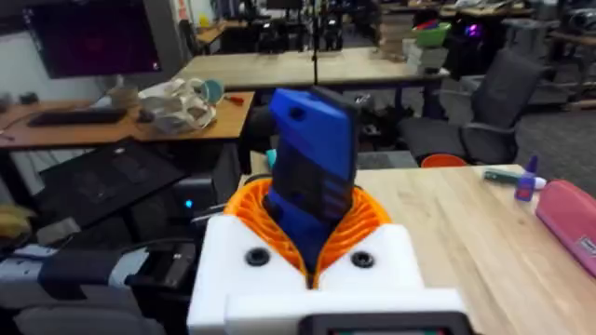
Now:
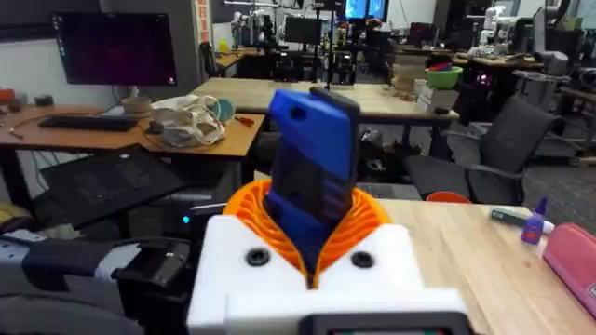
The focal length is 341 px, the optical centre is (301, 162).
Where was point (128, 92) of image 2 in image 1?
[112, 82]
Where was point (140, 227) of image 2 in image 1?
[144, 218]
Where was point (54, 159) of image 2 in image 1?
[50, 157]
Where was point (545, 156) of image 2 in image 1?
[537, 104]
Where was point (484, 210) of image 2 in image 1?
[478, 172]
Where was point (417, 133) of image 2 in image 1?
[409, 93]
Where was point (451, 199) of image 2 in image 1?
[445, 163]
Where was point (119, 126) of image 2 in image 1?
[109, 118]
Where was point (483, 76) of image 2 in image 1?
[473, 27]
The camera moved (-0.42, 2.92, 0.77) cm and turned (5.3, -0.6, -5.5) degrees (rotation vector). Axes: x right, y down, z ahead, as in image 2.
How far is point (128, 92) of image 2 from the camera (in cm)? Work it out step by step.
Match in image 1: (112, 82)
Lens distortion: small
Corrected for the turn = (112, 82) rotated by (-5.3, 0.6, 5.5) degrees = (127, 98)
Disparity in y = 98 − 92 = 6 px, too small to triangulate
Depth ≈ 222.8 cm
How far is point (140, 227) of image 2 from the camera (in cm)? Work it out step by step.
Match in image 1: (144, 218)
Lens distortion: small
Corrected for the turn = (144, 218) rotated by (-5.3, 0.6, 5.5) degrees = (139, 235)
Disparity in y = 235 − 227 = 8 px, too small to triangulate
Depth ≈ 171.1 cm
